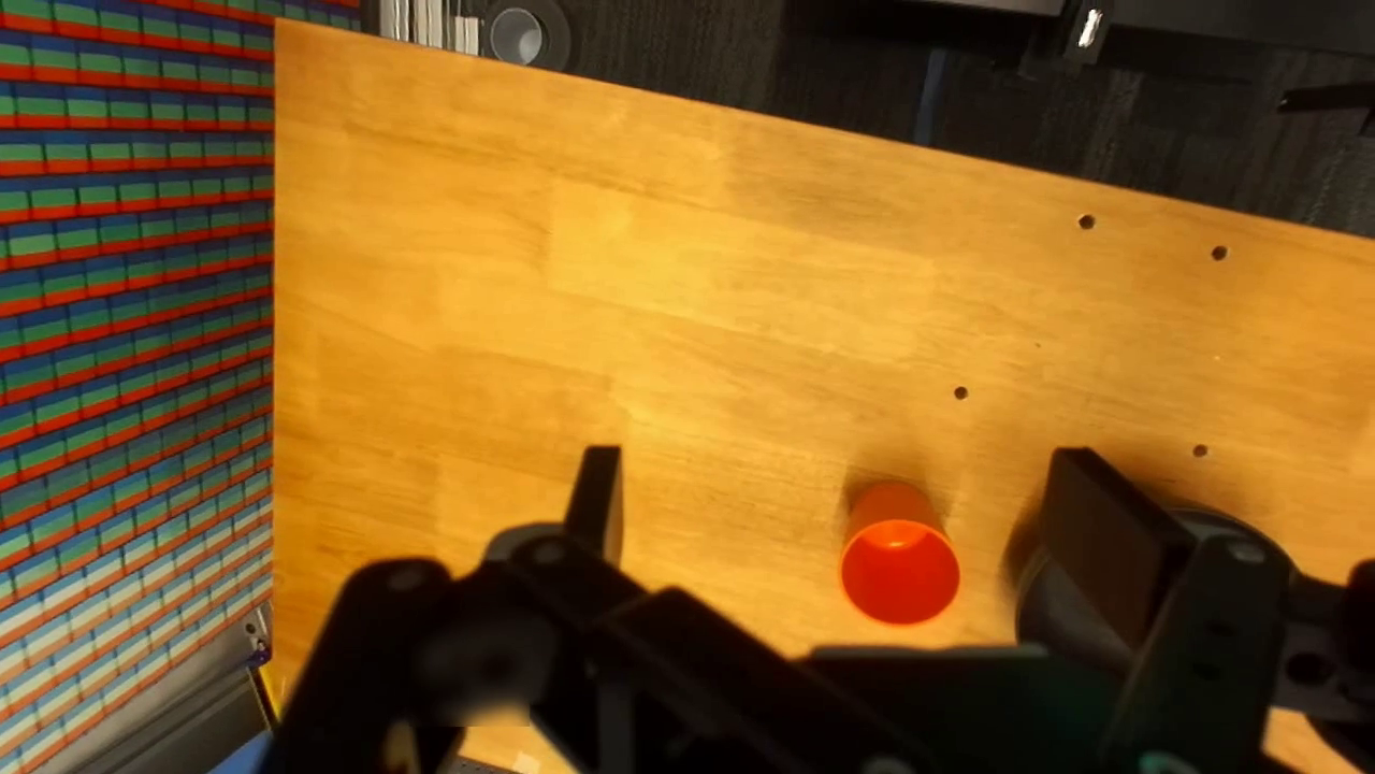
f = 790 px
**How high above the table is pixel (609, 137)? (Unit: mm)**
Roughly 0mm

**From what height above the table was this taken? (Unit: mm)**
Roughly 537mm

